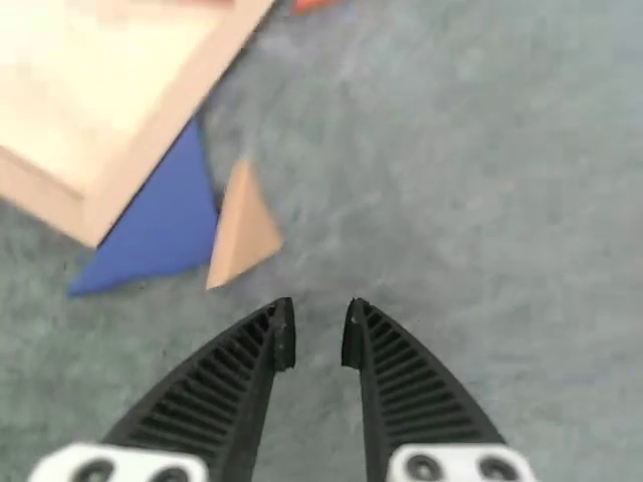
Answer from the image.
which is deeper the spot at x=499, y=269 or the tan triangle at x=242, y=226 The farther one is the spot at x=499, y=269.
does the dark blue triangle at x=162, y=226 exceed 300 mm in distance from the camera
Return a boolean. false
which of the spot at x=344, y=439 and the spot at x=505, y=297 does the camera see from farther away The spot at x=505, y=297 is further away.
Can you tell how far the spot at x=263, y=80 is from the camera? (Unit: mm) That's 180 mm.
